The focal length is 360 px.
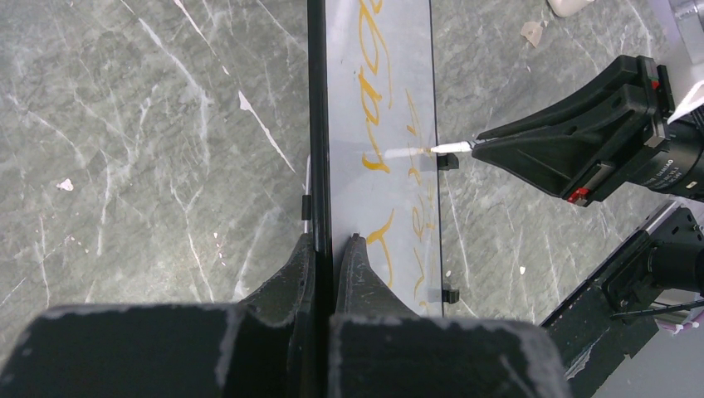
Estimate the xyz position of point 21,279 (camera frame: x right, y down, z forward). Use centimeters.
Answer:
(-28.7, 6.8, 30.8)

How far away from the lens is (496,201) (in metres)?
0.447

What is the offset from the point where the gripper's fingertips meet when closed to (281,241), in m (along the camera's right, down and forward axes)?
(-0.065, 0.024, 0.222)

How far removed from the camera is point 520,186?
0.457 m

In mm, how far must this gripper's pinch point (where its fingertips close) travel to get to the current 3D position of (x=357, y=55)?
85

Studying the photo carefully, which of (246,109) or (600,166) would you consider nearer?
(600,166)

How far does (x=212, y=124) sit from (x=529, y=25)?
1.397 feet

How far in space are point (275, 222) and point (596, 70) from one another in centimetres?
49.5

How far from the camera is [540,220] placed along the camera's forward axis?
46.4cm

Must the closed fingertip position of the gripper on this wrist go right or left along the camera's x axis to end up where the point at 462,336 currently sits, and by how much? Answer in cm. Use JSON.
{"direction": "right", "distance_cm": 1.7}

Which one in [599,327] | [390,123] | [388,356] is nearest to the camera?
[388,356]

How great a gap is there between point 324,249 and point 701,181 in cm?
28.4

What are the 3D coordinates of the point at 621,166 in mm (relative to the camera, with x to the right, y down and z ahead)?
(191, -25, 250)

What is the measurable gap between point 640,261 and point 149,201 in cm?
62.3

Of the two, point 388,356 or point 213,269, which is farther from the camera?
point 213,269

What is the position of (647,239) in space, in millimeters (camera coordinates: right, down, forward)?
(425, 54, 507)

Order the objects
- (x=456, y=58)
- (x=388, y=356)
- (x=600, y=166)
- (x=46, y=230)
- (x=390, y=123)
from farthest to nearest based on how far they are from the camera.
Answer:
(x=456, y=58) → (x=46, y=230) → (x=600, y=166) → (x=390, y=123) → (x=388, y=356)

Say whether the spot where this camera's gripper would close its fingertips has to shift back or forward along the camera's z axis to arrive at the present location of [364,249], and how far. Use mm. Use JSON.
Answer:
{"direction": "back", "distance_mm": 23}

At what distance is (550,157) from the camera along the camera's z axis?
11.10 inches

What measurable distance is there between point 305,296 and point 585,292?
0.520 m

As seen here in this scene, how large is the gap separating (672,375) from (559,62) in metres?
0.475

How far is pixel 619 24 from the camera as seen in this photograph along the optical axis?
1.711 feet

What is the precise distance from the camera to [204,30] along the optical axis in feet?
1.179

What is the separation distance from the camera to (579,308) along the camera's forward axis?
473mm

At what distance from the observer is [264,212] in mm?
368

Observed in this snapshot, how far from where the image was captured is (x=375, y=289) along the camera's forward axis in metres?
0.088

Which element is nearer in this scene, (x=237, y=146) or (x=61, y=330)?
(x=61, y=330)
